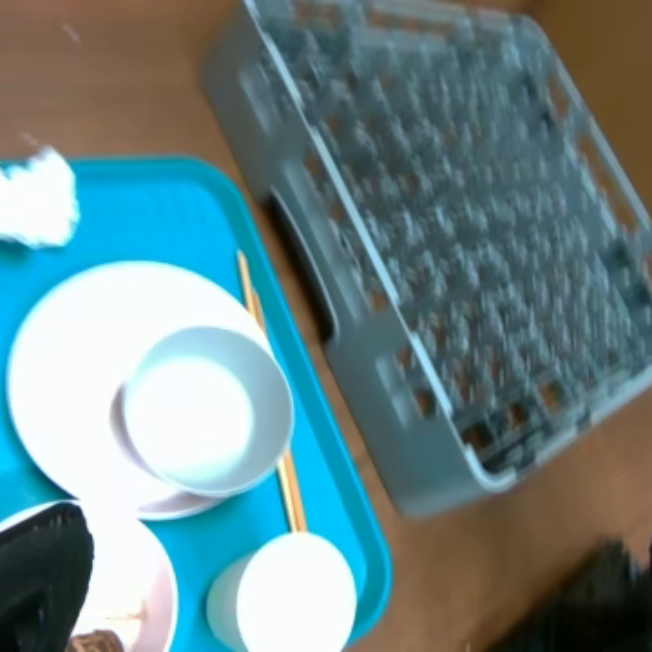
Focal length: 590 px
Q1. Against the white tissue, is the white cup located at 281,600 positioned right or left in this shot?
A1. right

Q2. To be horizontally centred in the wrist-camera photo, does the plate located at 120,305 need to move right or left?
A2. right

Q3. camera frame: the location of the white tissue located at 22,198 relative to the bowl located at 209,406, as left/right, up/down, forward/back distances? In inches, please. Positive means left and up and forward.
A3. [4.5, 5.8, -1.9]

Q4. If the gripper were moved 20 in forward, would its fingertips pass beyond the plate located at 120,305?
A4. Yes.

Q5. Suppose the gripper extends 14 in forward. Do the fingertips end up beyond the point level with the white cup?
A5. Yes.

Q6. On the screen, to get to the white cup, which vertical direction does the white tissue need to take?
A6. down

Q7. In image coordinates, must the bowl located at 209,406 move up or down to reach the plate located at 120,305?
A7. up

